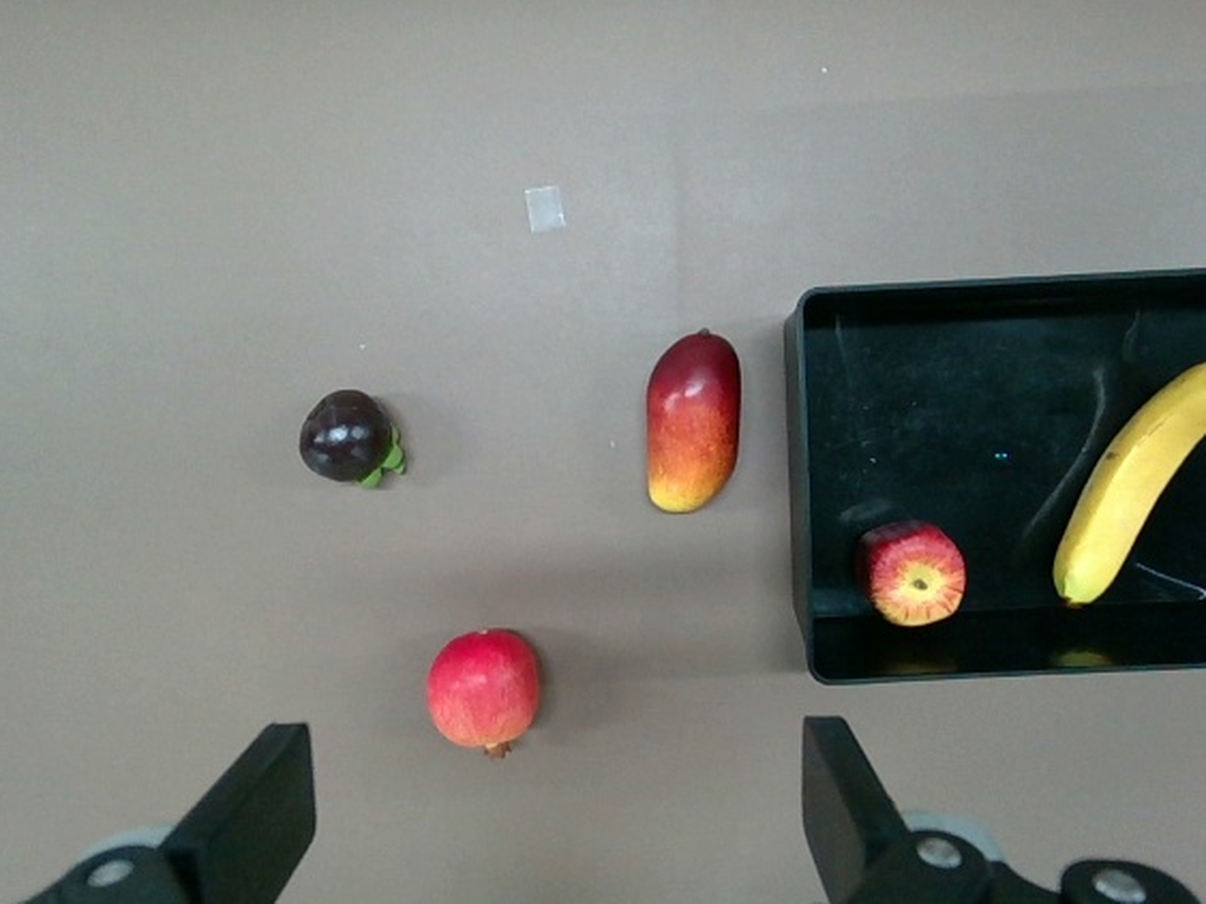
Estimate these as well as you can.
### If the camera pans right, does the red streaked apple leave the frame later or earlier than whatever is at the centre right now?
later

### A box must be placed so both the red streaked apple and the dark-red-and-yellow elongated fruit at (695, 423) are to its right in the image. Which one should it sit just beside, the red streaked apple or the dark-red-and-yellow elongated fruit at (695, 423)?
the dark-red-and-yellow elongated fruit

### If this photo were rotated 90 degrees counterclockwise, would the yellow banana end up nearer the bottom or top?
top

### Which way, left or right, would the dark-red-and-yellow elongated fruit at (695, 423) travel in the picture if someone kicked it straight away from the dark purple fruit at (348, 435)?
right

### Drawing a vertical divider line midway between the dark purple fruit at (348, 435) and the yellow banana, which side of it is the yellow banana on, left or right?
right

### Which side should I shove the black box at (952, 405) from, left or right, so it slides out of the frame across the more distant side edge?
right

